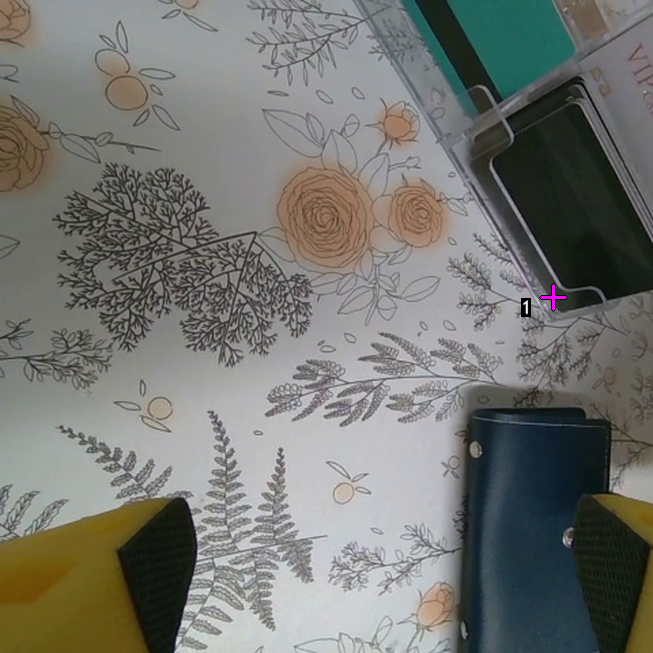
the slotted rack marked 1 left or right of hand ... right
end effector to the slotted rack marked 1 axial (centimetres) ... 16.2
